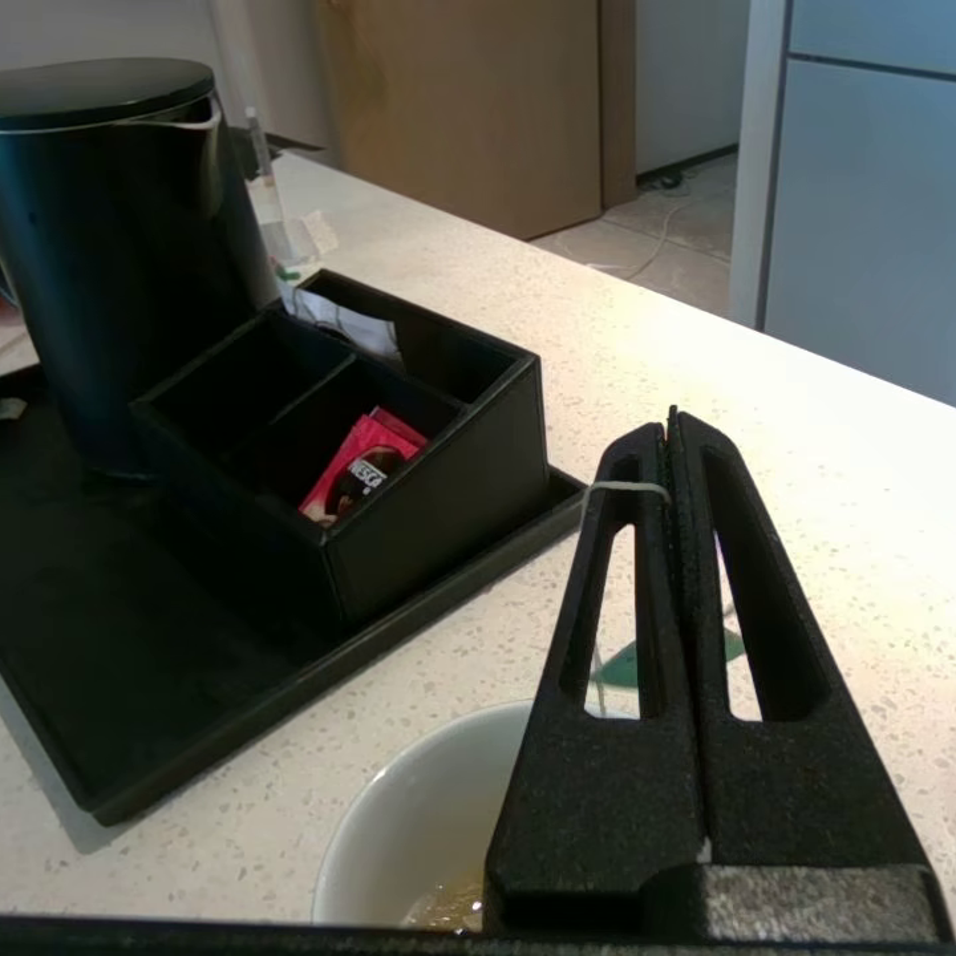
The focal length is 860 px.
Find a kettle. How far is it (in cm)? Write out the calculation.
Location: (104, 239)
Edge pixels: (10, 290), (253, 213)
Apparent size = √((253 - 10)² + (290 - 213)²) = 255 px
Actual size ≈ 12.0 cm
Depth = focal length × actual size / apparent size = 860 × 12.0 / 255 = 40.5 cm
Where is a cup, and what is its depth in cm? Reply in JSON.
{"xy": [409, 823], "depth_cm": 20.1}
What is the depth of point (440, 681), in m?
0.344
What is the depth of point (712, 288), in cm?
252.2
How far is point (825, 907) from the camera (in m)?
0.062
